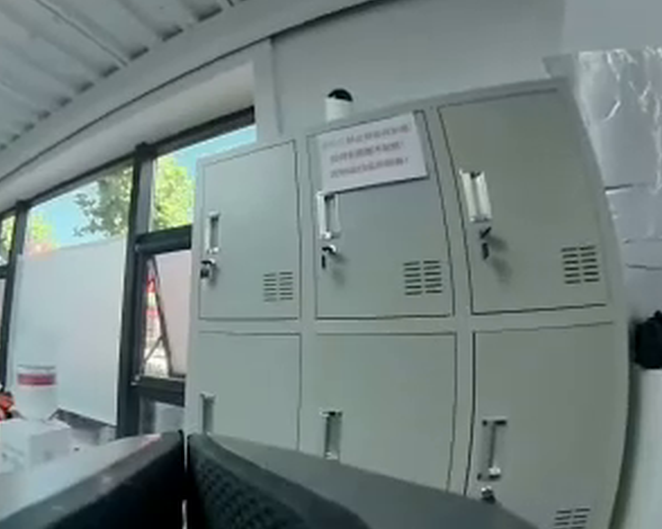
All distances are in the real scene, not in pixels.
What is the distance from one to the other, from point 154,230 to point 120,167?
62.9 cm

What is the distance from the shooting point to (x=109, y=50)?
1442mm

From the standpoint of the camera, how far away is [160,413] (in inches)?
70.23

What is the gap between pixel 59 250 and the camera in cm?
205.3

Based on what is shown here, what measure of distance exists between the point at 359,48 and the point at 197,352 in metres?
1.382

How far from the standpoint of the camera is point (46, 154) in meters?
1.830

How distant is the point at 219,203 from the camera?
0.851 meters

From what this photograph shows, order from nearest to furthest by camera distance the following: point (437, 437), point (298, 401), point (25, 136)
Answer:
point (437, 437) < point (298, 401) < point (25, 136)

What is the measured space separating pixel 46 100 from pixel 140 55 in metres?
0.825

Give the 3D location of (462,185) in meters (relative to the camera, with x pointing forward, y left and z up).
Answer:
(0.722, -0.270, 0.154)

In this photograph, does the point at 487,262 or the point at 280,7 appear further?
the point at 280,7

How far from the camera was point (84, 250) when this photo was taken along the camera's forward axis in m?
1.975

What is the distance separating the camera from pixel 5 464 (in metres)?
1.026

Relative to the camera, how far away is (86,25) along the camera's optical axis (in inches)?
49.23

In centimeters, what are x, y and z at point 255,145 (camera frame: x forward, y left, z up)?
(85.7, 18.1, 31.3)

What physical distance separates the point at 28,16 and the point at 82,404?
2.474m

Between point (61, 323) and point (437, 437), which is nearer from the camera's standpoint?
point (437, 437)

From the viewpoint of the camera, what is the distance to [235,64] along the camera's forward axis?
1.514 m

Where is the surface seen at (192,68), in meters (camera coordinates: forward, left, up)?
(1.558, 0.652, 1.058)

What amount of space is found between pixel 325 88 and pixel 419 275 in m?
1.035

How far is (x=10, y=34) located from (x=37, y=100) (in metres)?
0.614

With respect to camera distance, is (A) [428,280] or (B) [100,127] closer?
(A) [428,280]

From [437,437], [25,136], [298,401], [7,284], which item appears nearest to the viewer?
[437,437]
